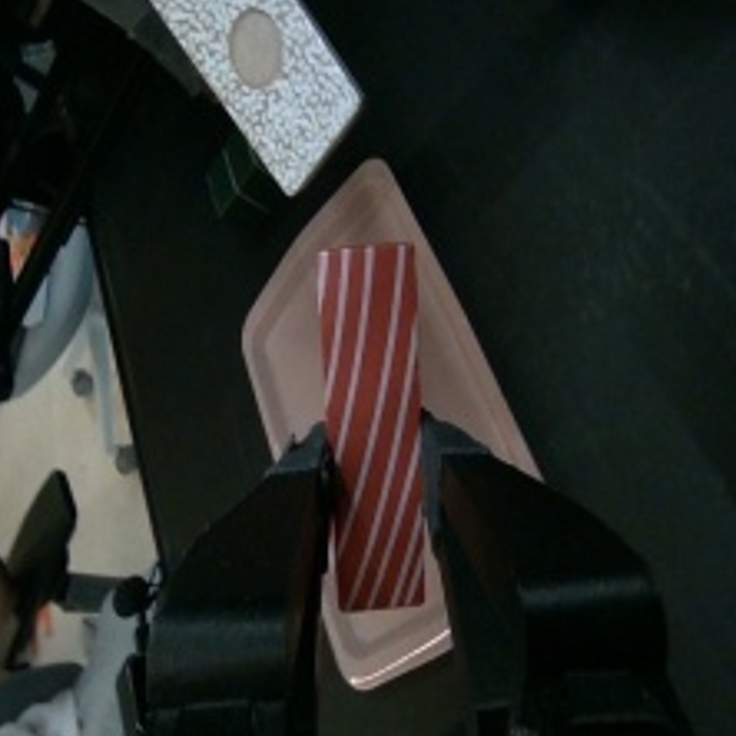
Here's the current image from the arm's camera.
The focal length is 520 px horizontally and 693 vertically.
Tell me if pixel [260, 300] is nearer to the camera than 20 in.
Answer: yes
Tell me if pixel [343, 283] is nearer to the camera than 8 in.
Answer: yes
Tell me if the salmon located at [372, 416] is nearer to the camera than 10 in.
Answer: yes
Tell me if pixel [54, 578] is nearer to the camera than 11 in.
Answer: no
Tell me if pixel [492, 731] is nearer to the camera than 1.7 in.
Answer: no
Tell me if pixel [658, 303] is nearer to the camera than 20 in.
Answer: yes
